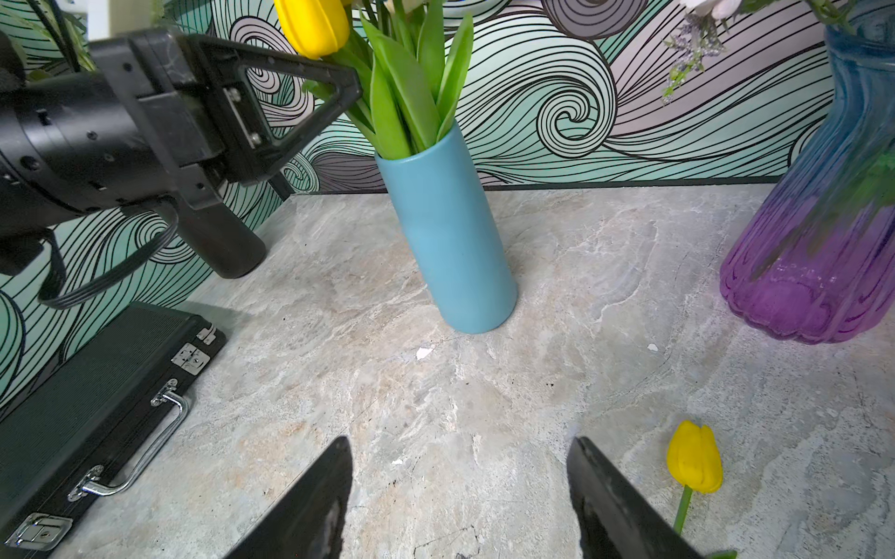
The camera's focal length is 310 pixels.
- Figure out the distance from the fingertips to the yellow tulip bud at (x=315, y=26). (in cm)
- 20.8 cm
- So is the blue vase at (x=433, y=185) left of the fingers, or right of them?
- left
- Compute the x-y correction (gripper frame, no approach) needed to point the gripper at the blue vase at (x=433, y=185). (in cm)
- left by 2.0 cm and up by 3.6 cm
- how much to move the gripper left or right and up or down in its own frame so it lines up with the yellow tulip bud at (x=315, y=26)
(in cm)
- left by 7.8 cm and up by 12.6 cm
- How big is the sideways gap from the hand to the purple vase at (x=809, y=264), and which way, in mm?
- right by 273 mm
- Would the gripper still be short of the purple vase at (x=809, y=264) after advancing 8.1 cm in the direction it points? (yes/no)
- yes
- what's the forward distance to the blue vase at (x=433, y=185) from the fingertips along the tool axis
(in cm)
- 19.8 cm
